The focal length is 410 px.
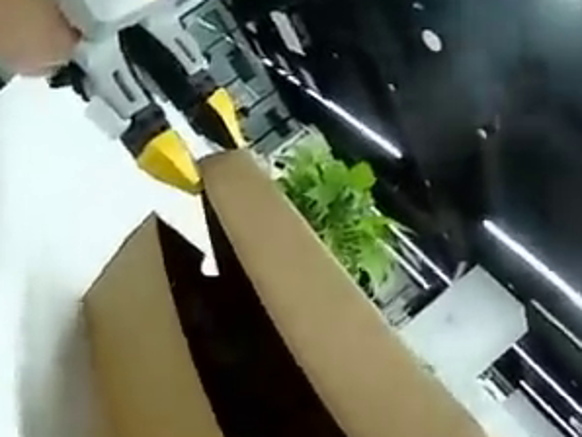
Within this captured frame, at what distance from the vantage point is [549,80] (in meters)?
2.266

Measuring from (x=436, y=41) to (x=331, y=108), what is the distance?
2901 mm

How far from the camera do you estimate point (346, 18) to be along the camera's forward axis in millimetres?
4330

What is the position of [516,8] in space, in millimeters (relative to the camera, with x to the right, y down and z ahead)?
(1271, -1475, 2168)

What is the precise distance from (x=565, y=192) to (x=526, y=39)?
4.292ft

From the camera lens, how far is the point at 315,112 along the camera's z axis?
6251 millimetres

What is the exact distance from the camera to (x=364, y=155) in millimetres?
5880

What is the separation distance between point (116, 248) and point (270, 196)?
25.4cm

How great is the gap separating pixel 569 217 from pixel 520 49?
150.6cm

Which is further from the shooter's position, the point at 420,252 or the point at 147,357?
the point at 420,252

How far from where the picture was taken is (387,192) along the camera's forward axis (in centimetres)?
591.9

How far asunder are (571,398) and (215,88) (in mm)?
6064

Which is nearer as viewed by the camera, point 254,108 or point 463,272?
point 463,272

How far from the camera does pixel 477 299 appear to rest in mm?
4955

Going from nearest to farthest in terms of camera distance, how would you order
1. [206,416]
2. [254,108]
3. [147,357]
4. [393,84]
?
[206,416] < [147,357] < [393,84] < [254,108]

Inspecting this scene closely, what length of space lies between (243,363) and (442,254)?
5558 mm

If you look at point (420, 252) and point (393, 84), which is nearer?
point (393, 84)

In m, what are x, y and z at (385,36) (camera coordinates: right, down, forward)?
(0.789, -1.904, 3.885)

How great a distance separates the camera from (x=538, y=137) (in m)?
2.699

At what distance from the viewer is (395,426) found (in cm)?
11.5

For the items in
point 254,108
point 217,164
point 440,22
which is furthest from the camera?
point 254,108

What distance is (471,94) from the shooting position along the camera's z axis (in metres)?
3.206

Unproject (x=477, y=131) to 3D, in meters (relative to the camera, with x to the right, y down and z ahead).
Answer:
(1.636, -0.858, 3.459)
